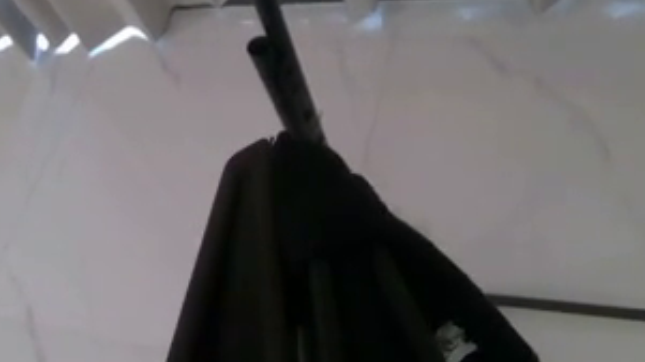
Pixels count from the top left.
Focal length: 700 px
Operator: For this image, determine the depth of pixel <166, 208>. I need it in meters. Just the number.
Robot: 1.503
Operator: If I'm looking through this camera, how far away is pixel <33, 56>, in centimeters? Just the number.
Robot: 186.2
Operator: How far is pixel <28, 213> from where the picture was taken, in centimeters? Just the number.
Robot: 157.9
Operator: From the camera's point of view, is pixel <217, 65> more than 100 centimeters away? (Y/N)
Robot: Y
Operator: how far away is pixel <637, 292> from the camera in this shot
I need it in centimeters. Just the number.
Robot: 121.0
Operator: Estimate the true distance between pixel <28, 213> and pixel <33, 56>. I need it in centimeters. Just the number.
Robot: 52.5
